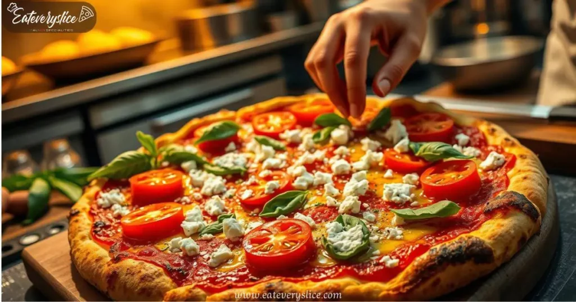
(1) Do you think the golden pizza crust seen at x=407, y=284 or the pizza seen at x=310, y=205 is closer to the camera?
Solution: The golden pizza crust.
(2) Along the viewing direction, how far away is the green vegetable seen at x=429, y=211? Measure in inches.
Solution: 23.1 in.
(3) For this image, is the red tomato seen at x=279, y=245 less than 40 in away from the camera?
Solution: Yes.
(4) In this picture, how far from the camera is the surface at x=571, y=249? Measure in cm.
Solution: 60.8 cm.
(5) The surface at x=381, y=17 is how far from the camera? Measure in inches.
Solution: 29.8 in.
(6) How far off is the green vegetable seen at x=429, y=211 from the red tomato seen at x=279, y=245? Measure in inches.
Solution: 4.4 in.
